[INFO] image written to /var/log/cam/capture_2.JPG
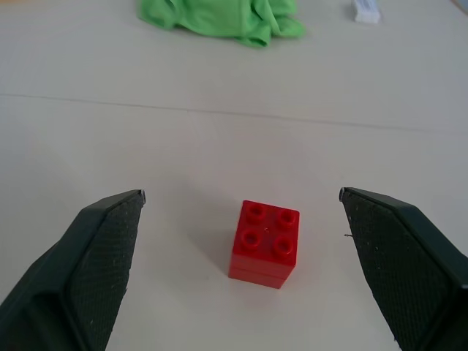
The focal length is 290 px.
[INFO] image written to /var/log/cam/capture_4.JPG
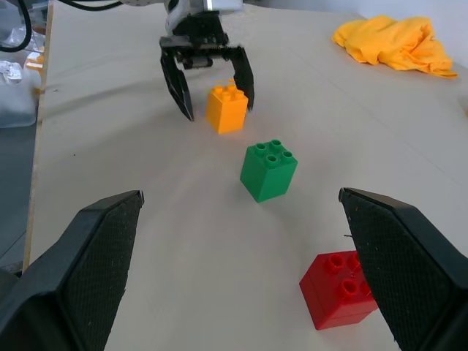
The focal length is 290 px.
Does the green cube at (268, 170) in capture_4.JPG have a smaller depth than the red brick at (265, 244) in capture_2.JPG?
No.
